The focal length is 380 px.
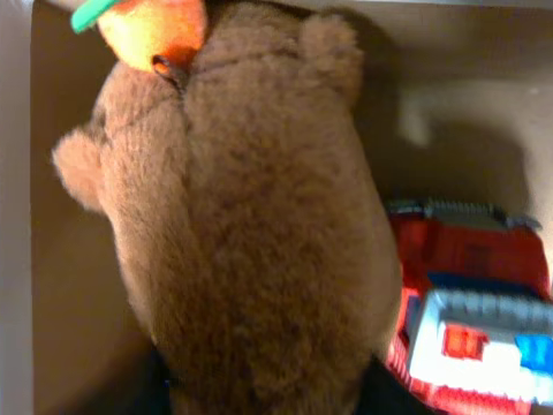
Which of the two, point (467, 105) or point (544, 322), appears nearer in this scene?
point (544, 322)

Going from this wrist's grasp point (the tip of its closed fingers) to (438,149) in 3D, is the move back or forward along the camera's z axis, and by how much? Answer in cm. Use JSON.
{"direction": "forward", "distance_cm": 6.7}

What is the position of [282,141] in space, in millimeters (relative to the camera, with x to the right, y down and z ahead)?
(1, -14, 77)

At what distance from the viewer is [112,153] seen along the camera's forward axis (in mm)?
80

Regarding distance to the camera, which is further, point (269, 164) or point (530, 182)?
point (530, 182)

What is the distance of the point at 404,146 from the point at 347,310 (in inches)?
4.31

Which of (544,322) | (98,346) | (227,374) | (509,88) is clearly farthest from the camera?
(509,88)

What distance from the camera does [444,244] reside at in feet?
0.38

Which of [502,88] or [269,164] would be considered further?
[502,88]

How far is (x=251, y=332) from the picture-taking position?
0.228 feet

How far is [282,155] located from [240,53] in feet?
0.08

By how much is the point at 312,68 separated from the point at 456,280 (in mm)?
69

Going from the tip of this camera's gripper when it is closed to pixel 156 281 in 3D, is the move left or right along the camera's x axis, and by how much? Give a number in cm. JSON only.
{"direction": "left", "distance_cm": 1.9}

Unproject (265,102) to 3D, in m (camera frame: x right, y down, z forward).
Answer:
(-0.002, -0.022, 0.078)

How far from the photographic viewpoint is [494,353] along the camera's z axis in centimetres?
9.9

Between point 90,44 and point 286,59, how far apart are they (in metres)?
0.05

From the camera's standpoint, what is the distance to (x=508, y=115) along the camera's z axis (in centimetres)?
15.6

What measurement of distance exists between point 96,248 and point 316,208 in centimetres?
7.5

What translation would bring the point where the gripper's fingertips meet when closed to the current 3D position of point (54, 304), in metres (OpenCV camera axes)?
(-0.058, -0.007, 0.008)

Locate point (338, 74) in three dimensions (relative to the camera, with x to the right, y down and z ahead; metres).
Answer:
(0.014, -0.030, 0.085)

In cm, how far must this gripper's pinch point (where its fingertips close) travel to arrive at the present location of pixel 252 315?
2.9

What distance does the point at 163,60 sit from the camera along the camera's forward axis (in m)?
0.08

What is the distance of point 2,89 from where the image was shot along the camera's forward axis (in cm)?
7.9

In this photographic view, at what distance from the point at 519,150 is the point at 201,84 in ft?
0.46

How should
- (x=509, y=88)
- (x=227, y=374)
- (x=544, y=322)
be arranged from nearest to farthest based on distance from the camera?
1. (x=227, y=374)
2. (x=544, y=322)
3. (x=509, y=88)

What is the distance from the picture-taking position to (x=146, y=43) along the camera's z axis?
0.262 ft

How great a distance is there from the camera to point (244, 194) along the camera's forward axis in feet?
0.24
